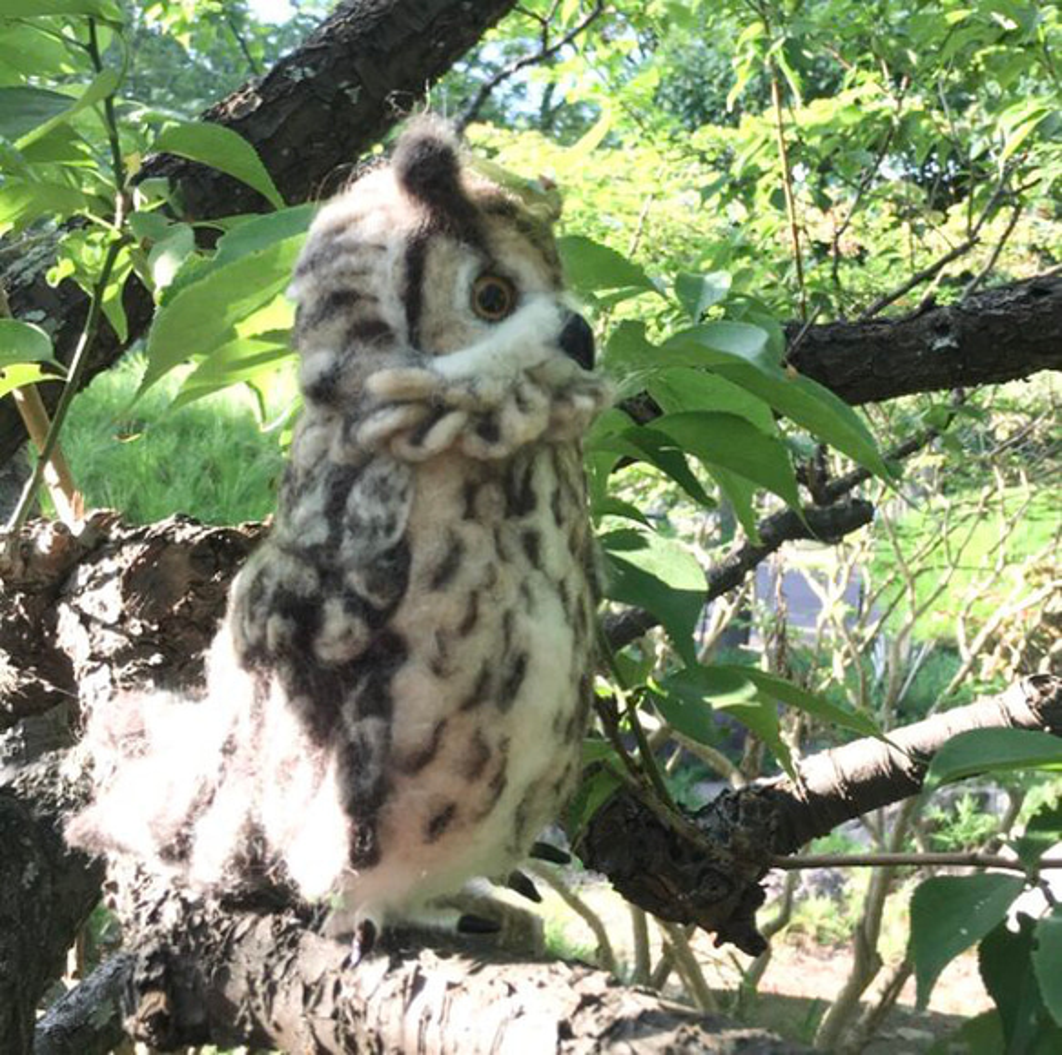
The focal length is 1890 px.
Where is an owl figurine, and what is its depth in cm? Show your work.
Position in the image: (392, 573)
Edges: (305, 895), (496, 184)
Size in pixels = sqrt((496 - 305)^2 + (895 - 184)^2) = 736 px
Real size: about 18.0 cm
Depth = focal length * real size / size in pixels = 1890 * 18.0 / 736 = 46.2 cm
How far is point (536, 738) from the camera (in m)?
0.468
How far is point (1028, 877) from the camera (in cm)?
45.2
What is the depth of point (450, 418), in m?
0.447
